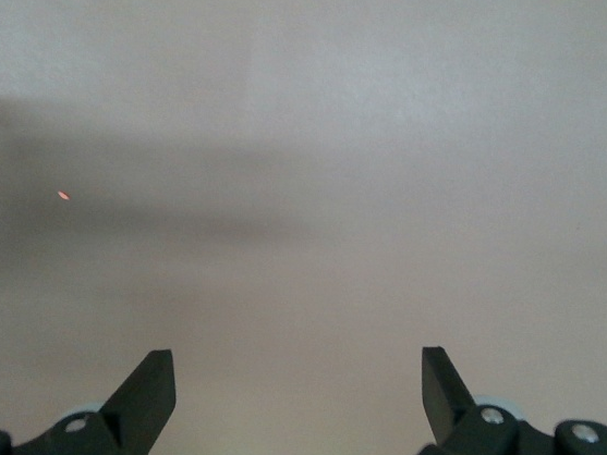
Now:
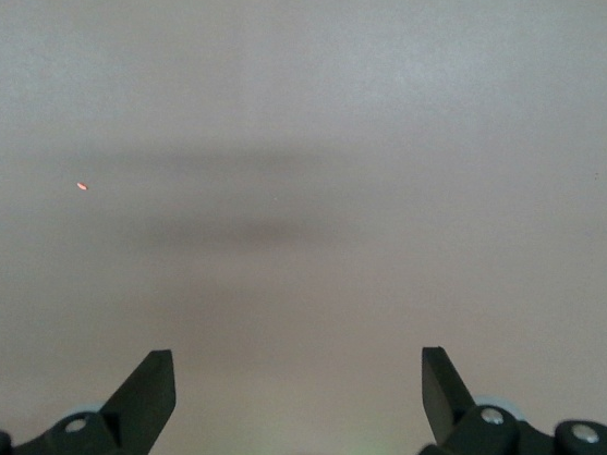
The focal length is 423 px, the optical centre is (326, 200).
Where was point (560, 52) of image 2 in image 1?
[554, 106]
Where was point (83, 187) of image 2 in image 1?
[64, 196]
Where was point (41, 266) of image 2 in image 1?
[10, 274]
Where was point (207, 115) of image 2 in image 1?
[203, 134]
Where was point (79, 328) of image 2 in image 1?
[44, 342]
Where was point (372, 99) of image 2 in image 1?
[371, 134]
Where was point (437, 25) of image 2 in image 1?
[441, 68]
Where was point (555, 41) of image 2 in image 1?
[550, 95]
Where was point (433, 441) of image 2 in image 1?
on the gripper
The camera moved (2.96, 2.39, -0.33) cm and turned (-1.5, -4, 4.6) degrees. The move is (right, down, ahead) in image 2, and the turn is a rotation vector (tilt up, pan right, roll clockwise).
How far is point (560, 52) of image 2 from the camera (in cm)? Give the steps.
In image 1: (554, 106)
Lens distortion: small
Without the rotation = (554, 106) rotated by (1.5, 4, -4.6) degrees = (586, 70)
Disparity in x = 586 - 560 = 26 px
Pixels from centre = 586 - 326 = 260 px
Depth = (focal length * move right - pixels from centre * move ahead) / disparity = (423 * 2.96 - 260 * (-0.33)) / 26 = (1252.08 - (-85.8)) / 26 = 1337.88 / 26 = 51.5 cm
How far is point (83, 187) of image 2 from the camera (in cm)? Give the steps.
In image 1: (64, 196)
Lens distortion: small
Without the rotation = (64, 196) rotated by (1.5, 4, -4.6) degrees = (103, 204)
Disparity in x = 103 - 83 = 20 px
Pixels from centre = 103 - 326 = -223 px
Depth = (focal length * move right - pixels from centre * move ahead) / disparity = (423 * 2.96 - (-223) * (-0.33)) / 20 = (1252.08 - 73.59) / 20 = 1178.49 / 20 = 58.9 cm
